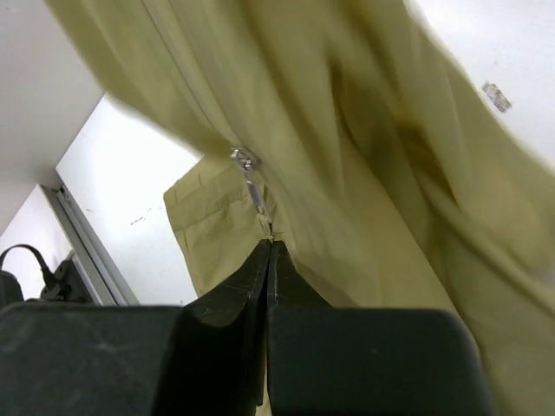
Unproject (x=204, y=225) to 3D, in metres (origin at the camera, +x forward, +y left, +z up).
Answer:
(0.345, 0.082, -0.020)

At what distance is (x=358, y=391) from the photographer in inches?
1.13

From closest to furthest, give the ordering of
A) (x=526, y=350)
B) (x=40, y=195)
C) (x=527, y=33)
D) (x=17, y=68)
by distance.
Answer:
(x=526, y=350) < (x=527, y=33) < (x=17, y=68) < (x=40, y=195)

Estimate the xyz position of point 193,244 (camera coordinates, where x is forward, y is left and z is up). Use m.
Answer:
(0.346, 0.093, -0.040)

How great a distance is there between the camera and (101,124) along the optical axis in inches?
22.28

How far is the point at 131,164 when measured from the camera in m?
0.49

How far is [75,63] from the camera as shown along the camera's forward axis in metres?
0.53

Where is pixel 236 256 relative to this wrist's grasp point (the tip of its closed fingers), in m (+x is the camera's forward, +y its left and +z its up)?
(0.180, 0.041, -0.031)

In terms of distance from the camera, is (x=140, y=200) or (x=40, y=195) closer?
(x=140, y=200)

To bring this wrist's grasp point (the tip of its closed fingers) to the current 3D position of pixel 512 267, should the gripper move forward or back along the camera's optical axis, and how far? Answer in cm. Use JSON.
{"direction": "forward", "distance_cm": 7.9}

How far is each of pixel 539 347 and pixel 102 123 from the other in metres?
0.63

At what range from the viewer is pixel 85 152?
565mm

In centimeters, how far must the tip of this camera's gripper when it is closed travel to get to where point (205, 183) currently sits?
21.6

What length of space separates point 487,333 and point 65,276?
51.2cm

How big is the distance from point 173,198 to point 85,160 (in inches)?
11.96

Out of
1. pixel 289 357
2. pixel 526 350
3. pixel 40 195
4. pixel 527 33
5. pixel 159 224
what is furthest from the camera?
pixel 40 195

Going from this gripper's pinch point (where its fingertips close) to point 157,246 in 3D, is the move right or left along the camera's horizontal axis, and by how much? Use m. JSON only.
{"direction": "left", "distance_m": 0.153}

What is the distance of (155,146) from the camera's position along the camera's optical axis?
479 millimetres

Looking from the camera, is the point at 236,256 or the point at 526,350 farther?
the point at 236,256

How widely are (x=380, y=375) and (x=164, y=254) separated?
1.358 feet

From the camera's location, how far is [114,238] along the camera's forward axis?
465mm

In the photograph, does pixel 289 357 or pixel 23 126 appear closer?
pixel 289 357

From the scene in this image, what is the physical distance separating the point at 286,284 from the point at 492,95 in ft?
0.93

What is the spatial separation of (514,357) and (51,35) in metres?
0.67

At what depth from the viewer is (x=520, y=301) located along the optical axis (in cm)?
22.9

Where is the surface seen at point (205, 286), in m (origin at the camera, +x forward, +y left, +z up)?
(0.336, 0.079, -0.080)

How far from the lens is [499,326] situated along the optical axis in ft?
0.75
